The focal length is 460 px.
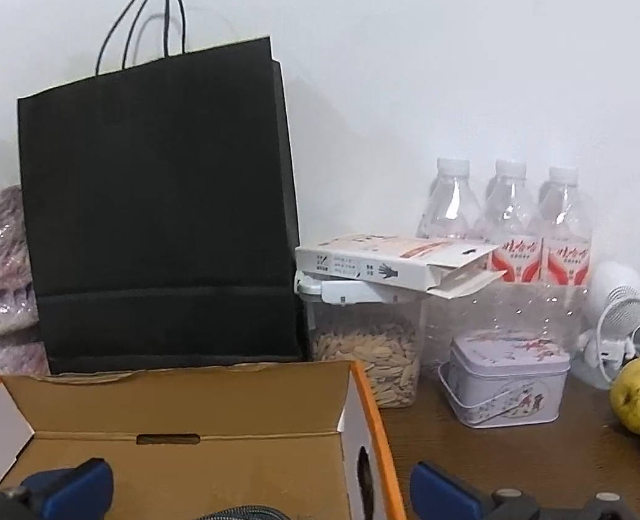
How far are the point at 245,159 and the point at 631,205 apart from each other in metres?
0.450

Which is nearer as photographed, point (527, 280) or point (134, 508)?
point (134, 508)

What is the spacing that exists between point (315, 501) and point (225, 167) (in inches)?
10.36

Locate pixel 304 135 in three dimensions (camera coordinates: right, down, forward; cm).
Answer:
(-1.3, -13.1, 46.5)

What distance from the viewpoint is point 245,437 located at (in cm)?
36.6

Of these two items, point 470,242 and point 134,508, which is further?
point 470,242

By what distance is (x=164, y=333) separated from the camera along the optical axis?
39.0cm

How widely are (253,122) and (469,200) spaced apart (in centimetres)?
22.7

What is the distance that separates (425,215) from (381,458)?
0.292 metres

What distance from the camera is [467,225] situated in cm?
44.8

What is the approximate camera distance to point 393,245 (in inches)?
15.72

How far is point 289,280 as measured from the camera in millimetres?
371

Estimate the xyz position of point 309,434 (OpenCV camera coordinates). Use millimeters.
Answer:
(-7, 148, 368)

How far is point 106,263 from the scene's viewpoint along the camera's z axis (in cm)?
38.1

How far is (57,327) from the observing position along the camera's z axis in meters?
0.394

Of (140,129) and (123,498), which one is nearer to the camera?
(123,498)

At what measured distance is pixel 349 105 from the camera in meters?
0.457

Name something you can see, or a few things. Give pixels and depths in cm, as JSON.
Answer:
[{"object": "black paper bag", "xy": [160, 208], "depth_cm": 36.7}, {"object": "tin", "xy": [504, 380], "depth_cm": 36.3}, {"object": "cardboard box", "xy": [187, 404], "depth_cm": 35.6}]
